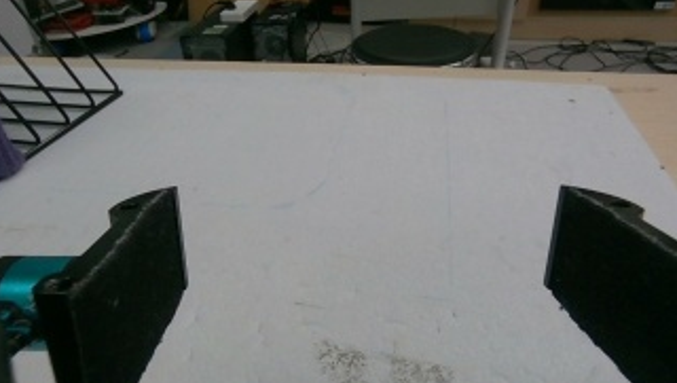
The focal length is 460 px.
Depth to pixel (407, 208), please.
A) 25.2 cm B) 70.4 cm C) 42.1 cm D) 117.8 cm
A
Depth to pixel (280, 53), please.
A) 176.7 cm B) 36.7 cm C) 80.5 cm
A
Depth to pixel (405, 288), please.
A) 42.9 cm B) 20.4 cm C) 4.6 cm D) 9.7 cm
B
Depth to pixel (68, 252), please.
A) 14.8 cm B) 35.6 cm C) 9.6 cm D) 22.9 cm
D
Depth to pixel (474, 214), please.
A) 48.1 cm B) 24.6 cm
B
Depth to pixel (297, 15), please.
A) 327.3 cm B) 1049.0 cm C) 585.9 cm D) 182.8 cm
D
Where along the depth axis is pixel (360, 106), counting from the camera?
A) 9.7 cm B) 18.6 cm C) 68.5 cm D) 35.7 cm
D
